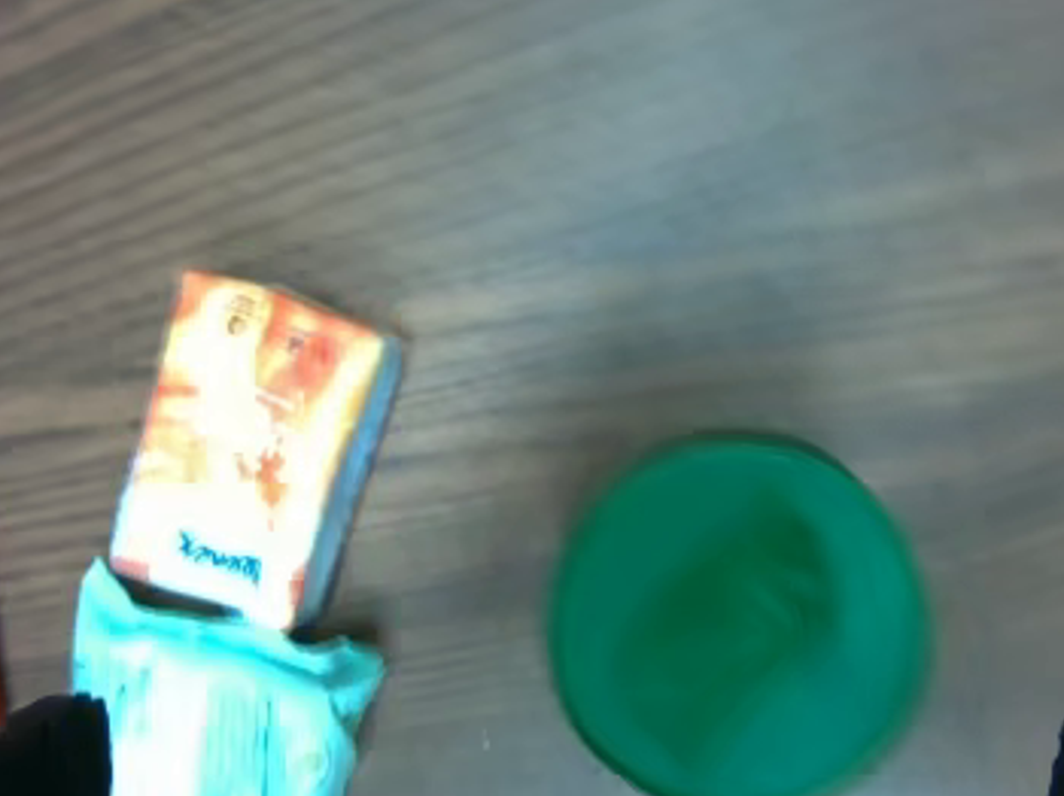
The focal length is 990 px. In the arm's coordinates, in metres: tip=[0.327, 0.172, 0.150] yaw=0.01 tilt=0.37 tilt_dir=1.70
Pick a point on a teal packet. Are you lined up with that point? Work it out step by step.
Teal packet: pixel (235, 703)
Spot straight below the gripper: (609, 572)
Gap right in the picture ≈ -0.091 m
Gap up in the picture ≈ -0.048 m
Picture right, in the arm's axes = (cos(yaw), sin(yaw)) = (cos(0.01), sin(0.01)) = (1.000, 0.010)
Picture up, in the arm's axes = (-sin(yaw), cos(yaw)) = (-0.010, 1.000)
Move = gap right * picture right + gap up * picture up = -0.091 * (1.000, 0.010) + (-0.048) * (-0.010, 1.000) = (-0.091, -0.049) m
New position = tip + move = (0.327, 0.172) + (-0.091, -0.049) = (0.236, 0.123) m
Distance to move = sqrt((-0.091)^2 + (-0.049)^2) = 0.103 m
Lined up (within 0.02 m)? 0.103 >= 0.02, so no
